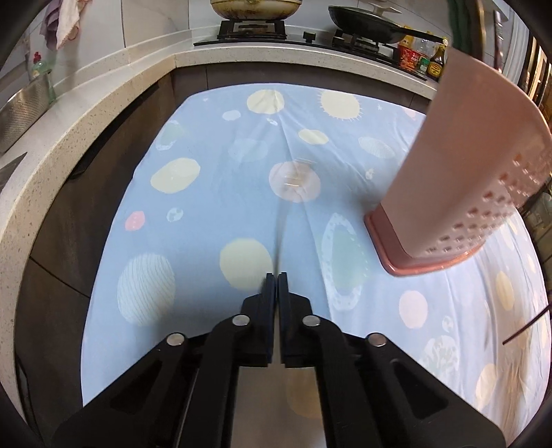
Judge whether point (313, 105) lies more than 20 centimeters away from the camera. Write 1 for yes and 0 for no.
1
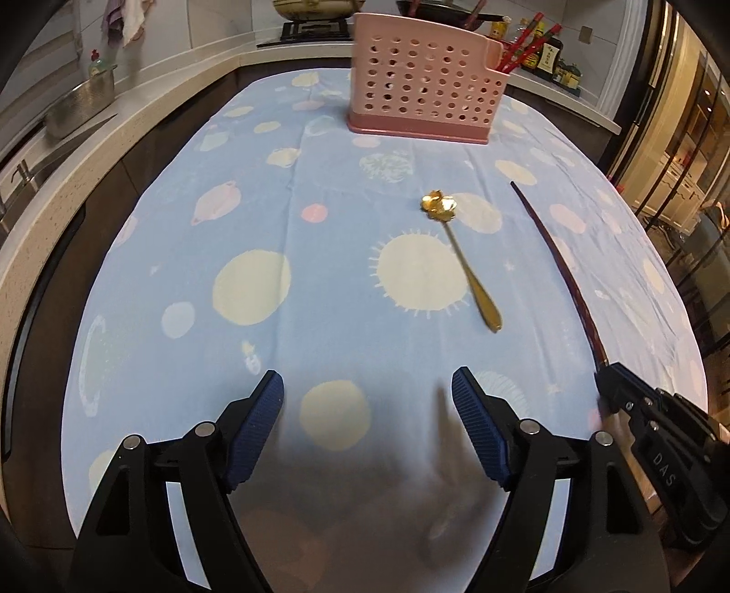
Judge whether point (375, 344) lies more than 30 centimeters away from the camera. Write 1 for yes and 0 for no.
0
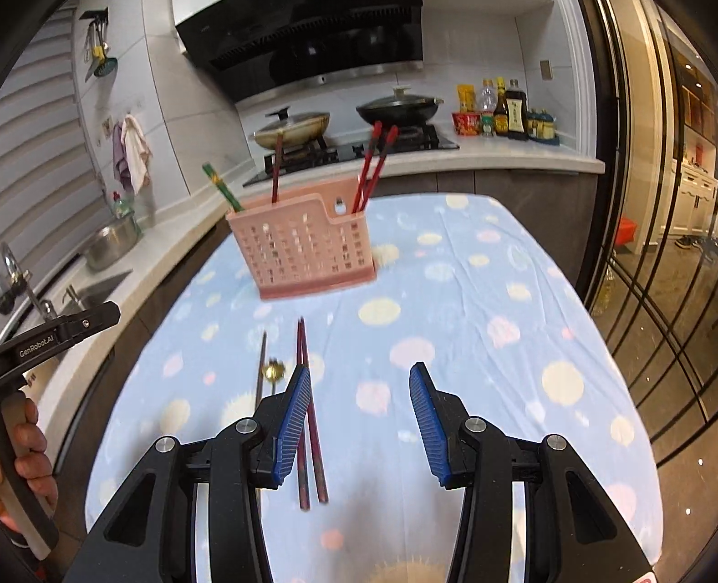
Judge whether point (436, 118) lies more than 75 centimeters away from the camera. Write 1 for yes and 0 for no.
1
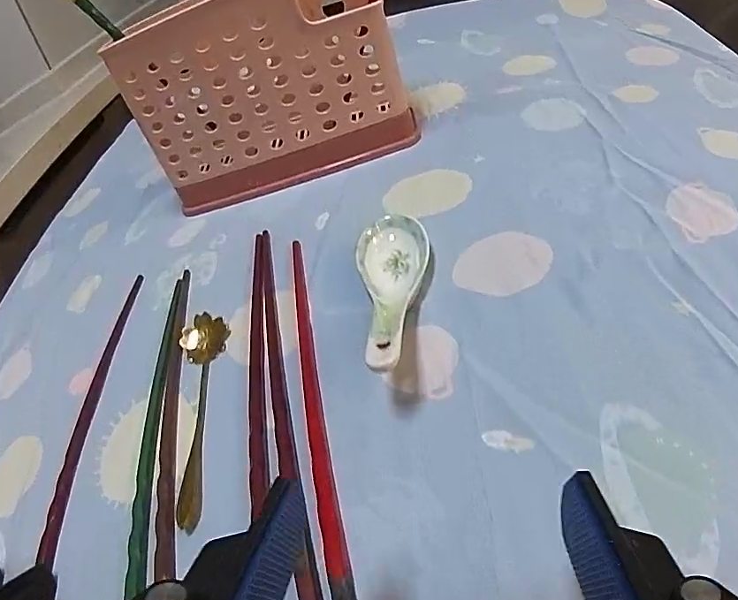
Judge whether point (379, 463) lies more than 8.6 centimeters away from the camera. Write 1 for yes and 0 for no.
1
